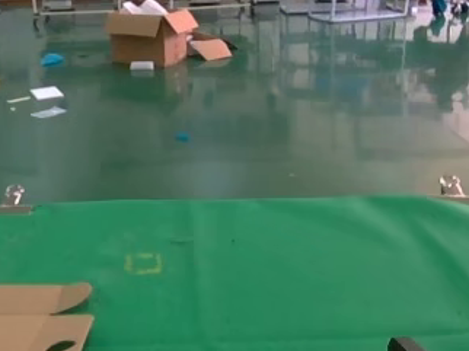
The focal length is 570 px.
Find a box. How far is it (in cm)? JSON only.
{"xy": [142, 37], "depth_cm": 431.0}
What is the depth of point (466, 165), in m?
2.92
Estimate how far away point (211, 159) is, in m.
2.99
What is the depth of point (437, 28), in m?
5.72
